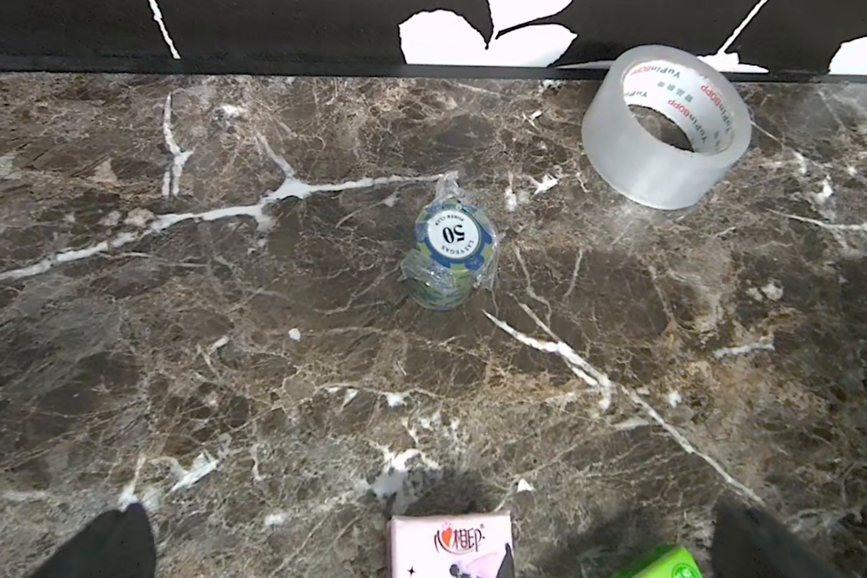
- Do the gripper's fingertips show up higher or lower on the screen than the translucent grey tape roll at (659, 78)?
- lower
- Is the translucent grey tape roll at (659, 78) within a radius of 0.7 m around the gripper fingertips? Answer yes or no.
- yes
